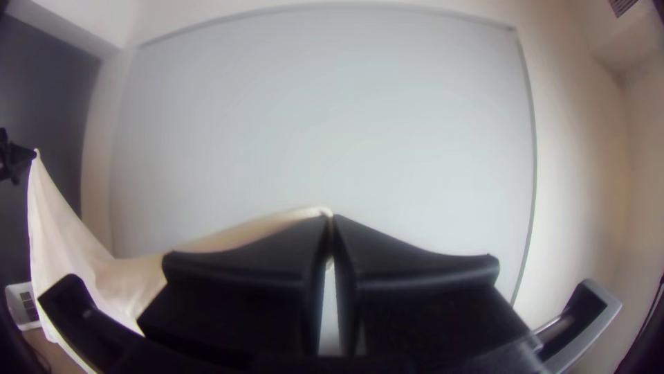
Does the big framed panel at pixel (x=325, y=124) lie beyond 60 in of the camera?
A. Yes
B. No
B.
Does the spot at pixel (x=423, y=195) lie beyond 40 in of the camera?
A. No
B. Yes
A.
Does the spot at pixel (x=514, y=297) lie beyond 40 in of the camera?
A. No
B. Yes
A.
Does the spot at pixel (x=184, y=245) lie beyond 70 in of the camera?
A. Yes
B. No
B.
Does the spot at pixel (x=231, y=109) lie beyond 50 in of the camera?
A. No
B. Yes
A.
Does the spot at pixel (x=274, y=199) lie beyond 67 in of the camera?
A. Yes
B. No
B.
